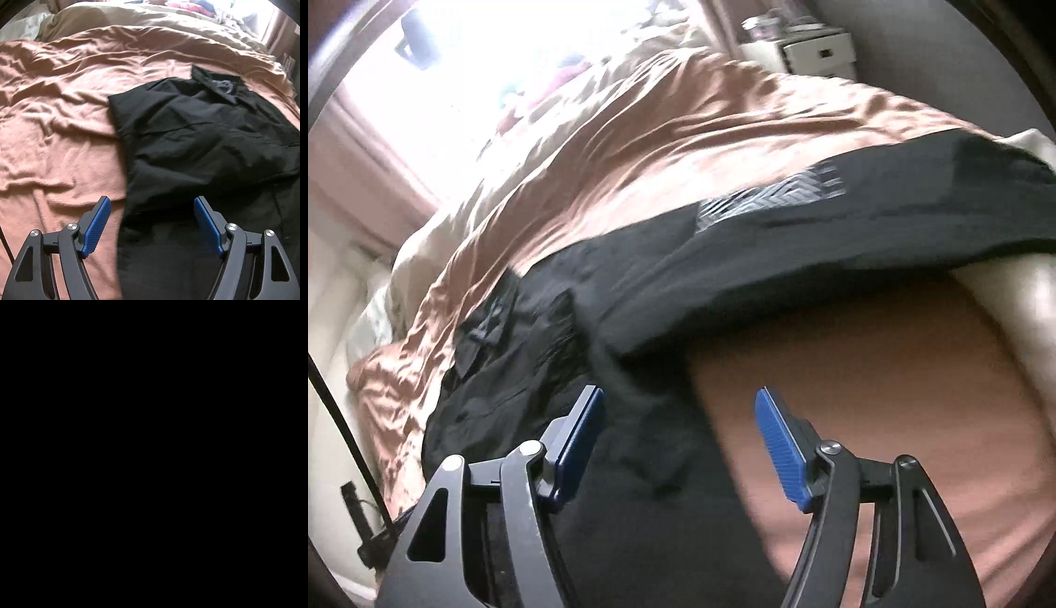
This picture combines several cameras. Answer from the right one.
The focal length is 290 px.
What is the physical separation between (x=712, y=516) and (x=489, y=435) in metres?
0.252

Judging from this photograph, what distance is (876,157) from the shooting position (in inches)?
7.16

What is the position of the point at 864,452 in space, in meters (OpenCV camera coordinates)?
(0.100, 0.074, 0.128)

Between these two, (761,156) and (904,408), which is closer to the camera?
(904,408)

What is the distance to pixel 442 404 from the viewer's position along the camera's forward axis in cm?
37.0

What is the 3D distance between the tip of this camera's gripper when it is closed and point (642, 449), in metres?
0.073

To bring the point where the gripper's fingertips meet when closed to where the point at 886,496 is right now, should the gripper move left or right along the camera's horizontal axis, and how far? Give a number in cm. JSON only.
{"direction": "right", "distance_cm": 5.5}

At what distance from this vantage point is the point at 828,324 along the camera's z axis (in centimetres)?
17.8

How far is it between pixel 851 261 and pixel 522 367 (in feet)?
1.008

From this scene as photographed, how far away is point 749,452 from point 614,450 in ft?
0.292

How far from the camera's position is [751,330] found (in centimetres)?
20.4

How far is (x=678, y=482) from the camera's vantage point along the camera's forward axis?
0.159 meters

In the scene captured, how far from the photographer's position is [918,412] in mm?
123

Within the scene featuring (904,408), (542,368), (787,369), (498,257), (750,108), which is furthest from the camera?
(498,257)

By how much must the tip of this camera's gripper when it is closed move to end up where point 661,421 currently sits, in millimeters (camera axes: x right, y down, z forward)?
(-14, 31, 56)

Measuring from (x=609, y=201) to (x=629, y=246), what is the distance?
17.4 cm

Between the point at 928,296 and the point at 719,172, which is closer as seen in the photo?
the point at 928,296

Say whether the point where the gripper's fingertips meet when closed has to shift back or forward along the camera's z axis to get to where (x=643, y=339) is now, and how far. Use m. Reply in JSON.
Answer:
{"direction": "forward", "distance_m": 0.070}

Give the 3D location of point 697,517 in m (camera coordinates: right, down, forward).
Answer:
(0.009, 0.114, 0.142)

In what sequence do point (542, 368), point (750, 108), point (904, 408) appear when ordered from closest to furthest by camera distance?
point (904, 408) < point (542, 368) < point (750, 108)

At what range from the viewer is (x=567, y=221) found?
472 mm

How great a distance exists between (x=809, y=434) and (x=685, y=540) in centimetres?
11.2

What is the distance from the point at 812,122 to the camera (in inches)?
11.60

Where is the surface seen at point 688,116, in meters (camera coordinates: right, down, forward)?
(0.012, -0.353, 0.431)

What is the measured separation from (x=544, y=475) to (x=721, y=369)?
0.149m

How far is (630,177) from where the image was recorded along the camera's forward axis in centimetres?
43.9

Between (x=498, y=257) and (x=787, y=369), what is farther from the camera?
(x=498, y=257)
